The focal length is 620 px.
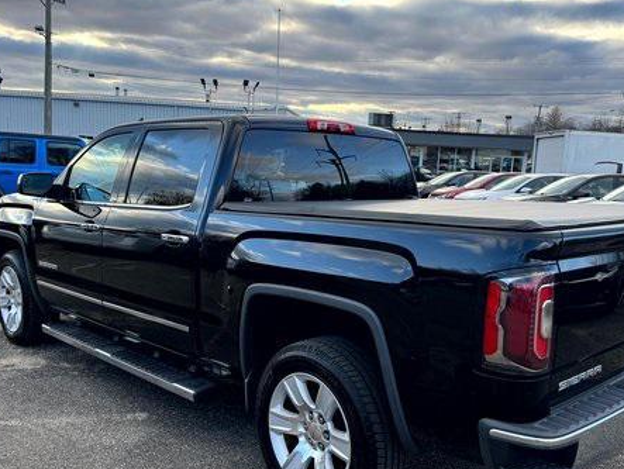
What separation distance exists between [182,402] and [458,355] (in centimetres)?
259

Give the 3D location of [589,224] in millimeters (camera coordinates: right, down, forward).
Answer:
(1121, -41, 2416)

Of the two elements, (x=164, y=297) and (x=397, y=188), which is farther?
(x=397, y=188)

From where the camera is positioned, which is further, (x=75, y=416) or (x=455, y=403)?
(x=75, y=416)

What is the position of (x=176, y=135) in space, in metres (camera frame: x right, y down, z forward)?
(-0.81, -0.60, 3.87)

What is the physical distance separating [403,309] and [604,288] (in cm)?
85

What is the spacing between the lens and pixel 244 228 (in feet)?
10.4

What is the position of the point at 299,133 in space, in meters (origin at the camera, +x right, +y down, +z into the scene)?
(-0.07, -0.61, 3.79)

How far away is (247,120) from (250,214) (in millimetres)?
645

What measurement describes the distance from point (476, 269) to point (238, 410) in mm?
2477

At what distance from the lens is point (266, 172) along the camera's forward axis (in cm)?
363

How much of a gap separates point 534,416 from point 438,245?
0.74 metres

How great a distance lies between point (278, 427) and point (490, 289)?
54.1 inches

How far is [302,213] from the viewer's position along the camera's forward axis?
2949 mm

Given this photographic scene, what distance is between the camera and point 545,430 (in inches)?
86.0

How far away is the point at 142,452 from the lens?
11.7ft

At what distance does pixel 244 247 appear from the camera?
316 cm

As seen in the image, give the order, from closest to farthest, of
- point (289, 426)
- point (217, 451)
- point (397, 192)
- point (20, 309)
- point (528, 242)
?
1. point (528, 242)
2. point (289, 426)
3. point (217, 451)
4. point (397, 192)
5. point (20, 309)

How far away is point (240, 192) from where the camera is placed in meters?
3.50

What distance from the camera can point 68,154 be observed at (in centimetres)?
1390

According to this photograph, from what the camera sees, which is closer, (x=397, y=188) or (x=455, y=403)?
(x=455, y=403)

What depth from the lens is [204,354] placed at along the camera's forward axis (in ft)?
11.6

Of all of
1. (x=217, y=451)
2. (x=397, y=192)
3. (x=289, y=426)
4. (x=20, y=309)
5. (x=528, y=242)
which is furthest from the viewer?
(x=20, y=309)
